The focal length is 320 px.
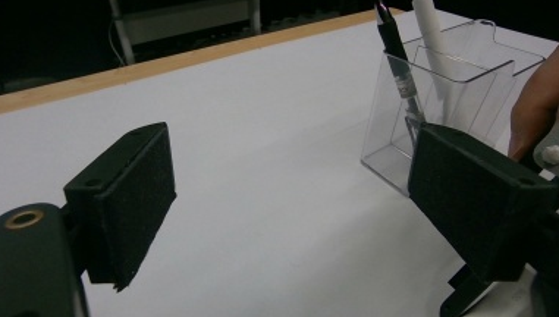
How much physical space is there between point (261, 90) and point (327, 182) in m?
0.17

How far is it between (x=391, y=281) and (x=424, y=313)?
0.03m

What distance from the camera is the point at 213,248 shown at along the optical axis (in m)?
0.22

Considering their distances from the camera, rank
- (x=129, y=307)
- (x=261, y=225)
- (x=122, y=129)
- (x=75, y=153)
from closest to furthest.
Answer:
(x=129, y=307) < (x=261, y=225) < (x=75, y=153) < (x=122, y=129)

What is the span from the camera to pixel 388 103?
9.37 inches

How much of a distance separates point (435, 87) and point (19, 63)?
85.29 inches

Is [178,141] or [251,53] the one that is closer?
[178,141]

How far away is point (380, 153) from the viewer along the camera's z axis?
26.5 centimetres

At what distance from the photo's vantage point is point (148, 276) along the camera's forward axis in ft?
0.67

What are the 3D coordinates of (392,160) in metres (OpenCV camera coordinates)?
(0.090, 0.002, 0.258)

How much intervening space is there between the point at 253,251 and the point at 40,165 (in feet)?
0.72

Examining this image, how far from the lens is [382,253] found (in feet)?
0.72

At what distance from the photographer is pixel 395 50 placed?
22.0cm

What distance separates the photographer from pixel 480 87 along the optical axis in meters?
0.20

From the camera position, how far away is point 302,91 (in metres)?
0.39

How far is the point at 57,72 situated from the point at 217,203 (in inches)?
77.40

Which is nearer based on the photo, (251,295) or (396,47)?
(251,295)

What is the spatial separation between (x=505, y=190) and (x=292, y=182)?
204 mm

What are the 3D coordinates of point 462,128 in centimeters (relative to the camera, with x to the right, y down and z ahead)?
(12.9, -2.1, 22.6)

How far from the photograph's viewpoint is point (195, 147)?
30.8 centimetres

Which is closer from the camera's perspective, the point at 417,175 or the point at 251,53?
the point at 417,175

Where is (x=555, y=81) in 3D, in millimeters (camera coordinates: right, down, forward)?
(139, -39, 163)

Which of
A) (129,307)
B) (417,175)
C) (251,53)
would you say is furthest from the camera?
(251,53)
